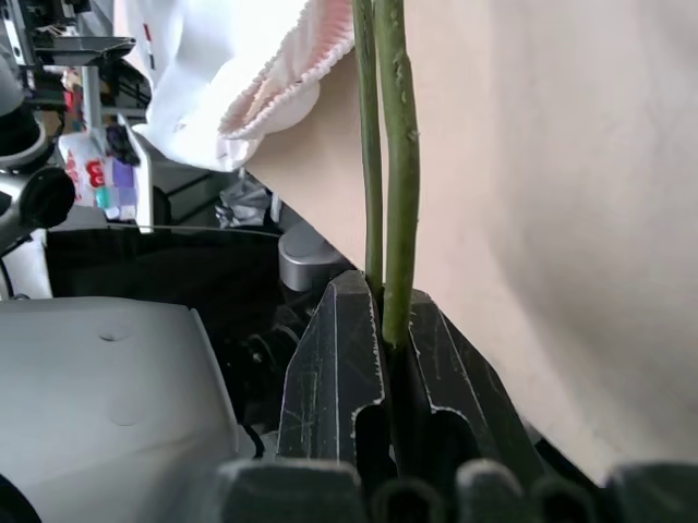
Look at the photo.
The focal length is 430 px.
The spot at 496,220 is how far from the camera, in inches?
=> 4.8
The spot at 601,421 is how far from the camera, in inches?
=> 4.1
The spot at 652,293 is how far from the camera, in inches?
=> 3.6
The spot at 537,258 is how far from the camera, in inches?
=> 4.4
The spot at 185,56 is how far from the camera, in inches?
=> 11.5
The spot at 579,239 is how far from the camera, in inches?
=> 4.0
